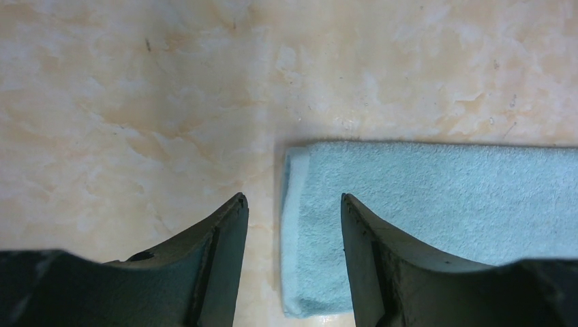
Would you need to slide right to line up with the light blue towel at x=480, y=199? Yes
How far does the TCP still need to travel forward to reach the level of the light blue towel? 6.4 cm
